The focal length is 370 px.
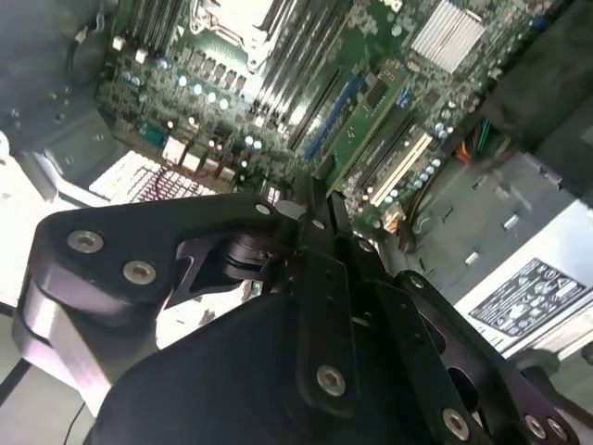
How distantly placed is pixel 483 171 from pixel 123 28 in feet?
1.076

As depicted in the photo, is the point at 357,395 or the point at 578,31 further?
the point at 578,31

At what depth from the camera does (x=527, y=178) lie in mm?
260

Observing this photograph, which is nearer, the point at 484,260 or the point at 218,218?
the point at 218,218

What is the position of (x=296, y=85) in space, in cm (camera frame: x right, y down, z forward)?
(0.2, -12.1, 33.1)

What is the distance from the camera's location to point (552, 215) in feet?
0.749

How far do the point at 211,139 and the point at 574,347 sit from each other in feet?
1.863

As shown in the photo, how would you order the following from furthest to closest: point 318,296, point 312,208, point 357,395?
point 312,208, point 318,296, point 357,395

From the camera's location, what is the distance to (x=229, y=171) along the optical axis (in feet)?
1.192

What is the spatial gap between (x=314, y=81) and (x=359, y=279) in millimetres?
260

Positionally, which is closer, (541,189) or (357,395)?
(357,395)

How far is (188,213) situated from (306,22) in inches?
10.39

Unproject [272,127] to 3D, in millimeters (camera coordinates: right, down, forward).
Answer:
(-21, -86, 342)

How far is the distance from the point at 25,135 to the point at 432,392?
27.9 cm

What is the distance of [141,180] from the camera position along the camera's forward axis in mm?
311

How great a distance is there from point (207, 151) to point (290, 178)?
0.289 feet

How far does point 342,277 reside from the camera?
0.314 feet

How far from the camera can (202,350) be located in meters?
0.067

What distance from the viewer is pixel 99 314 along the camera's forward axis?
6.9 cm

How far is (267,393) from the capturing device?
64 mm

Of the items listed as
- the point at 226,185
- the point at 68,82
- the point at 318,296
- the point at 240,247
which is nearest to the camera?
the point at 318,296

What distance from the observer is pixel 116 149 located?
0.324 metres

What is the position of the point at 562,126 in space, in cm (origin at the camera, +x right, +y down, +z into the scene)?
(16.4, -5.7, 22.2)
